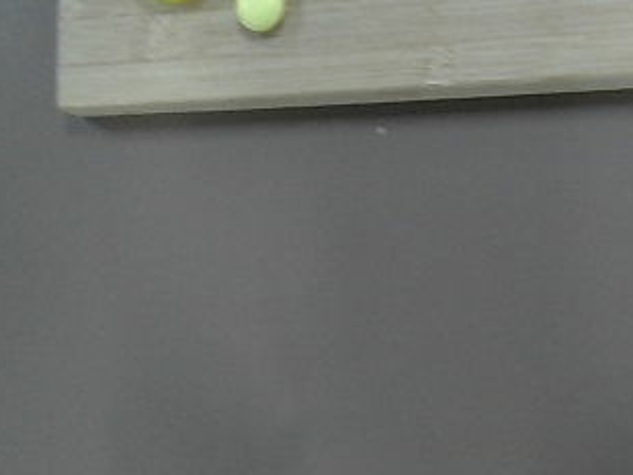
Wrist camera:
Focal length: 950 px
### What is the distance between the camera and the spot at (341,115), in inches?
Roughly 17.3 in.

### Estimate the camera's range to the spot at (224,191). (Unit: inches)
The spot at (224,191) sits about 17.9 in away.

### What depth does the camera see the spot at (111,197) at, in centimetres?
Somewhere near 47.7 cm.

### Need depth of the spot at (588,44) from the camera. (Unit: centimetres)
The depth is 38.4 cm.

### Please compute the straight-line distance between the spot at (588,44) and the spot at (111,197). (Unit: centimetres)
About 23.7 cm apart.

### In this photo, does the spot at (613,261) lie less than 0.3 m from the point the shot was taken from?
No.

